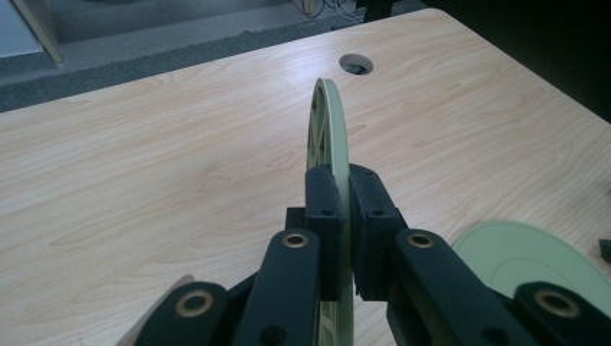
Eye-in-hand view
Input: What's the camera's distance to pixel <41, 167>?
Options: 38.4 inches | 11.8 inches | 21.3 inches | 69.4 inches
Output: 11.8 inches
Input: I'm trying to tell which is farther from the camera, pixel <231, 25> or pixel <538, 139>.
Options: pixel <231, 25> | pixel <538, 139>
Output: pixel <231, 25>
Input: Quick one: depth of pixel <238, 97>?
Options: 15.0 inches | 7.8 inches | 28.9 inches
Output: 15.0 inches
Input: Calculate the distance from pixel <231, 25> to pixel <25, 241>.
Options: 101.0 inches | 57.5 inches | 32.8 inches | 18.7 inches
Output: 57.5 inches
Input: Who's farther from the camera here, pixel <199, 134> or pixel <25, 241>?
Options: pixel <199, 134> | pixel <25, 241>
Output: pixel <199, 134>
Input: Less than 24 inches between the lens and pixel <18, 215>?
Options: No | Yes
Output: Yes
